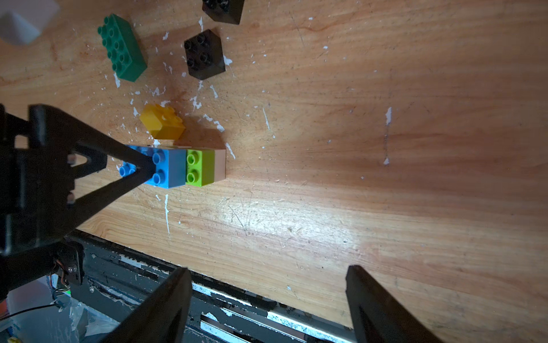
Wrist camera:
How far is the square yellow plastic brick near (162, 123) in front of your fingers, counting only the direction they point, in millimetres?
Approximately 136 millimetres
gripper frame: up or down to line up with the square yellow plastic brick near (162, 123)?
Up
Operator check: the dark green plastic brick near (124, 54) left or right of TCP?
Left
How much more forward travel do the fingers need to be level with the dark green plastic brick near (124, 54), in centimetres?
Approximately 19.2 centimetres
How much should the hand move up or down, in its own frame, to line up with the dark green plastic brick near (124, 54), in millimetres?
98 millimetres up
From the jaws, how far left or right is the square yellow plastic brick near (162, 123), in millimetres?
113 millimetres left
